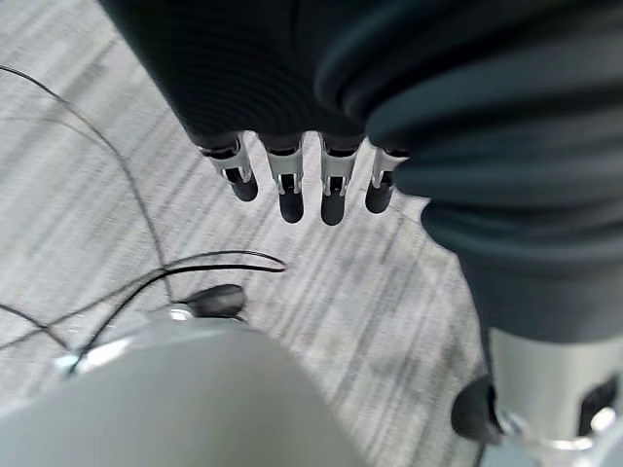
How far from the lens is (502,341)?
79 mm

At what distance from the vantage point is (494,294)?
0.07 meters

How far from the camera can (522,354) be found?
7.6 cm

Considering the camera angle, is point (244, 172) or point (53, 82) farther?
point (53, 82)

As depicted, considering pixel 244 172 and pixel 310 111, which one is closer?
pixel 310 111

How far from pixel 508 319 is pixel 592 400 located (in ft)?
0.11

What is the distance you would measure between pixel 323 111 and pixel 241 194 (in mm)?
104

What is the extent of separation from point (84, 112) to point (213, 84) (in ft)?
2.06

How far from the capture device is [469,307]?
24.51 inches

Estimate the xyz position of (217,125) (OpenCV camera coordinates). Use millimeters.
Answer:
(-30, -37, 89)

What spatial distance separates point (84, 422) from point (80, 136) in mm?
520

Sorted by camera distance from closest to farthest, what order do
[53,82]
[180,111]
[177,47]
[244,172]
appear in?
[177,47], [180,111], [244,172], [53,82]

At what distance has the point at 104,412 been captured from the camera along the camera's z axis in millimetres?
194

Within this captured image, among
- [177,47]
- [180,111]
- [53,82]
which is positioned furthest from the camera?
[53,82]

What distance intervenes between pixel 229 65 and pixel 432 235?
6.2 cm

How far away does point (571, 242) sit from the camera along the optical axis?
56 mm

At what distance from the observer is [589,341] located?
0.220ft

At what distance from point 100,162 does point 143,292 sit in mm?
236

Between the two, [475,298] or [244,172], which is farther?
[244,172]

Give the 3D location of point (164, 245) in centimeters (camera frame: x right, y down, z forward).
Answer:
(-26.2, -1.1, 51.5)

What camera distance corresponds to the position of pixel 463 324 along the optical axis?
0.61 meters

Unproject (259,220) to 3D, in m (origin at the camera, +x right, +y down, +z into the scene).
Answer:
(-0.110, -0.058, 0.560)

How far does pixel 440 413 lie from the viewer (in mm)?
569
